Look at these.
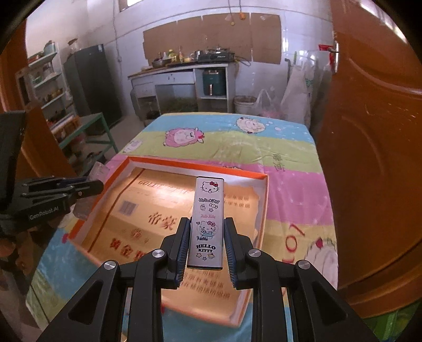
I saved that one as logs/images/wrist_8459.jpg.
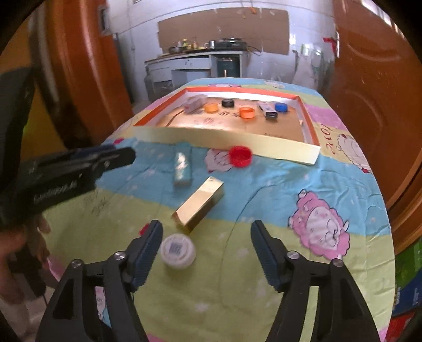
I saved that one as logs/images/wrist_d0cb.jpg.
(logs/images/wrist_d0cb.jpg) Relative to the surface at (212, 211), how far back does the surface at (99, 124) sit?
From the camera, the surface at (99, 124) is more distant than the surface at (212, 211) by 0.135 m.

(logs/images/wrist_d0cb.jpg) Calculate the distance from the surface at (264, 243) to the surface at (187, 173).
The surface at (187, 173) lies at a distance from the surface at (264, 243) of about 0.131 m.

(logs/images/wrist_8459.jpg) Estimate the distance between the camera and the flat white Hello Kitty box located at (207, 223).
The range from the camera to the flat white Hello Kitty box located at (207, 223) is 0.117 m.

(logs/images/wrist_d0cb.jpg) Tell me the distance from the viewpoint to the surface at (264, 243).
From the lens, the surface at (264, 243) is about 0.086 m away.

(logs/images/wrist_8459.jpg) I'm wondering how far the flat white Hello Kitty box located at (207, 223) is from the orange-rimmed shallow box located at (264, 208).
The Euclidean distance from the orange-rimmed shallow box located at (264, 208) to the flat white Hello Kitty box located at (207, 223) measures 0.133 m.

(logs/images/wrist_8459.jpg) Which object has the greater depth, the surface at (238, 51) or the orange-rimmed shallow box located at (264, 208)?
Between the surface at (238, 51) and the orange-rimmed shallow box located at (264, 208), the more distant from the lens is the surface at (238, 51).

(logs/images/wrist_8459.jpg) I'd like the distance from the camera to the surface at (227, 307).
The camera sees the surface at (227, 307) at a depth of 0.152 m.

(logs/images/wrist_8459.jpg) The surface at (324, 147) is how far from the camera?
The scene depth at the surface at (324, 147) is 0.732 m.

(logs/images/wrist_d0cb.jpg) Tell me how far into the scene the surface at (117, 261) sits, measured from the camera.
Along the camera's viewing axis, the surface at (117, 261) is 0.065 m out.

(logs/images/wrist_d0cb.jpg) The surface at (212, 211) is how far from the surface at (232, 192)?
The straight-line distance between the surface at (232, 192) and the surface at (212, 211) is 0.032 m.

